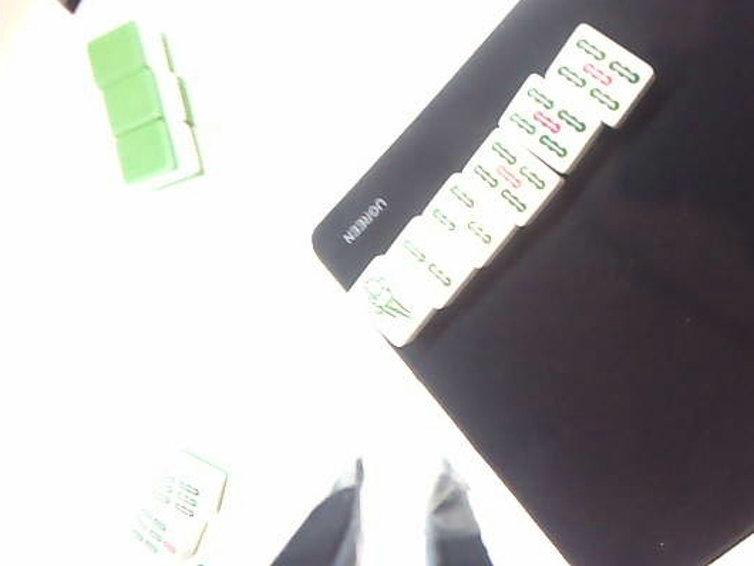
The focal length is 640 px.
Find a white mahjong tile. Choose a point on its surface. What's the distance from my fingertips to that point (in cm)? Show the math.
Where the fingertips would meet: at (397, 485), depth ~ 9.5 cm
White mahjong tile: at (595, 71), depth ~ 32.1 cm
Ahead = object depth - fingertip depth = 32.1 - 9.5 = 22.6 cm
Right of the fingertips ~ 7.6 cm
Down from the fingertips ~ -11.5 cm
Total distance = sqrt(ahead**2 + right**2 + down**2) = sqrt(22.6**2 + 7.6**2 + (-11.5)**2) = 26.5 cm
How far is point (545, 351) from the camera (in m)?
0.36
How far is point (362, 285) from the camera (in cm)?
37.2
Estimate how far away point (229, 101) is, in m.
0.43
